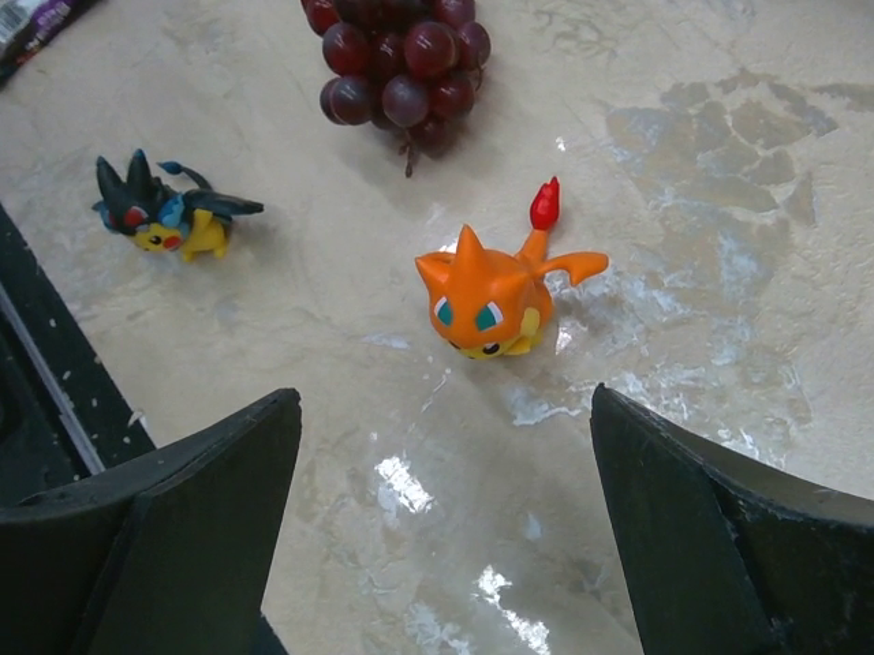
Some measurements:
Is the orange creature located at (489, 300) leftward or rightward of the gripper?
right
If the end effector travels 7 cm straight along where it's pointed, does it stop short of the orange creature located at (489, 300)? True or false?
false
